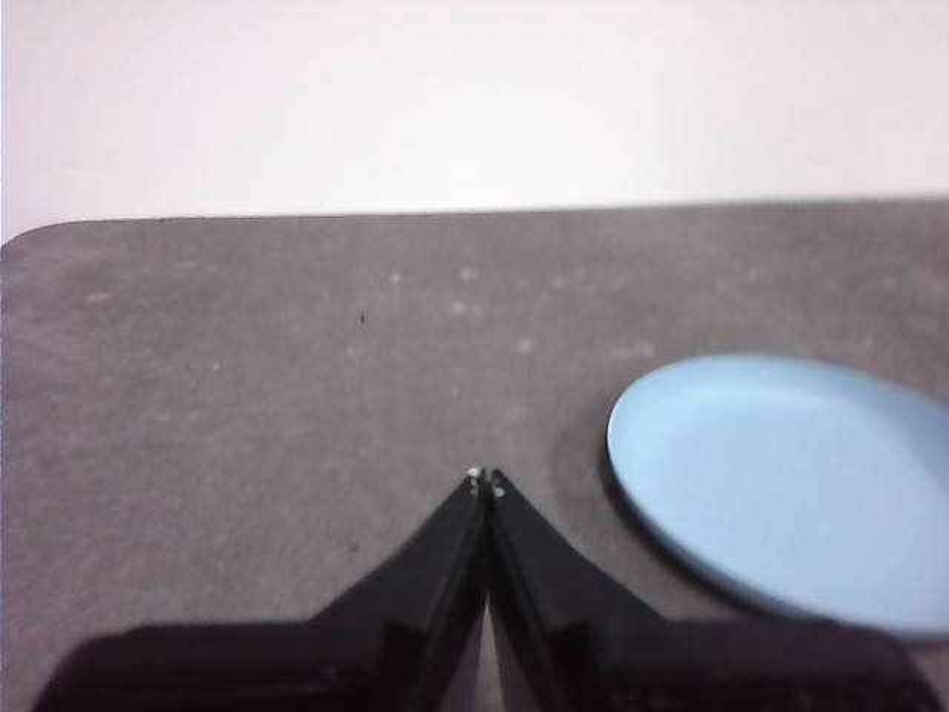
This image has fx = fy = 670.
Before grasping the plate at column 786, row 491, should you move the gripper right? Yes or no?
Yes
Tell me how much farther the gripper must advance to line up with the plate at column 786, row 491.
18.2 centimetres
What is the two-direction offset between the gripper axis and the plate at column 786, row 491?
Right: 15.2 centimetres and down: 11.2 centimetres
